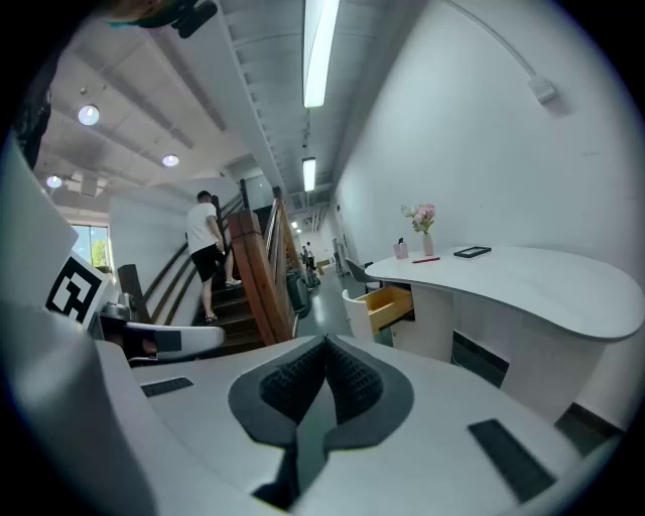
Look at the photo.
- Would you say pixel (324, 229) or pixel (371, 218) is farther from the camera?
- Pixel (324, 229)
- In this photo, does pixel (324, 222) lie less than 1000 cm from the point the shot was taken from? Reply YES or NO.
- YES
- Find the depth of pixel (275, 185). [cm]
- 288 cm
